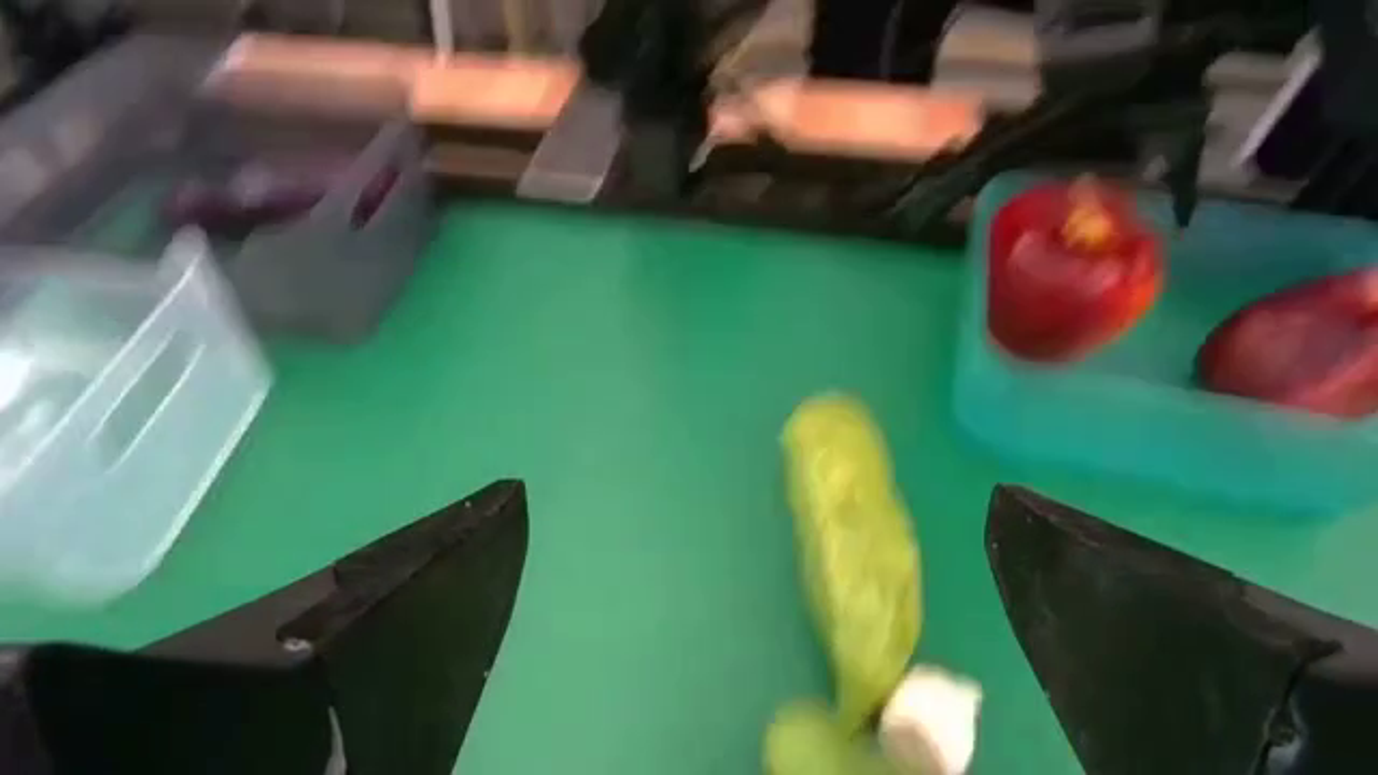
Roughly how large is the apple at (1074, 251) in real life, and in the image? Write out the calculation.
True size ≈ 7.6 cm
Edge pixels: (1074, 181), (1074, 358)
Size in pixels = 358 - 181 = 177 px
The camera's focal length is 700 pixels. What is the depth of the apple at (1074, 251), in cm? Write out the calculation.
Depth = focal length · true size / size in pixels = 700 · 7.6 / 177 = 30.1 cm
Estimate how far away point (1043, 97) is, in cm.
33.9
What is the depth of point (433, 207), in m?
0.41
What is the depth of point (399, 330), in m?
0.37
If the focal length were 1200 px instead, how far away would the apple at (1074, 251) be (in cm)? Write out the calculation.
Depth = focal length · true size / size in pixels = 1200 · 7.6 / 177 = 51.5 cm
